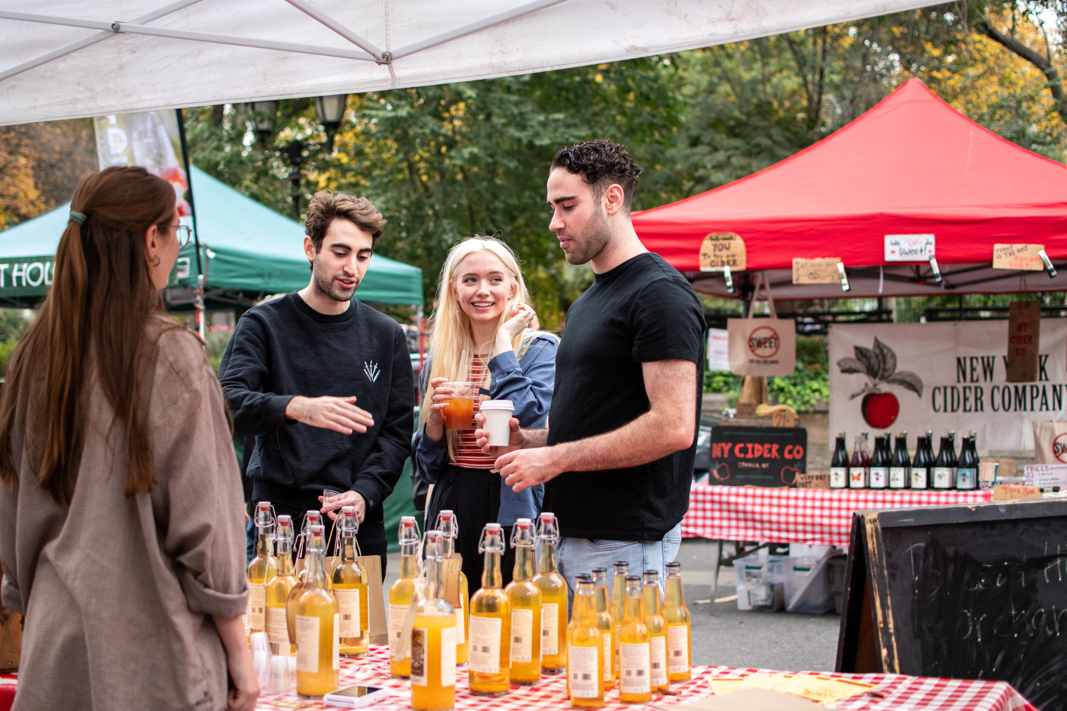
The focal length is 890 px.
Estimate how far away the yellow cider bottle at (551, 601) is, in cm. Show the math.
Opposite edges: (542, 513), (559, 672)
Actual size ~ 33.9 cm
Size in the image = sqrt((559 - 542)**2 + (672 - 513)**2) = 160 px
Depth = focal length * actual size / size in the image = 890 * 33.9 / 160 = 188.6 cm
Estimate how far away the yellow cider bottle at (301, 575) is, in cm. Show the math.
Opposite edges: (318, 510), (293, 644)
Actual size ~ 28.9 cm
Size in the image = sqrt((318 - 293)**2 + (644 - 510)**2) = 136 px
Depth = focal length * actual size / size in the image = 890 * 28.9 / 136 = 189.1 cm
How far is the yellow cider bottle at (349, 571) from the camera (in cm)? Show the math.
Opposite edges: (348, 506), (351, 655)
Actual size ~ 34.9 cm
Size in the image = sqrt((351 - 348)**2 + (655 - 506)**2) = 149 px
Depth = focal length * actual size / size in the image = 890 * 34.9 / 149 = 208.5 cm
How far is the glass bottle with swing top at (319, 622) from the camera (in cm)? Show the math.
Opposite edges: (317, 527), (317, 697)
Actual size ~ 34.9 cm
Size in the image = 697 - 527 = 170 px
Depth = focal length * actual size / size in the image = 890 * 34.9 / 170 = 182.7 cm
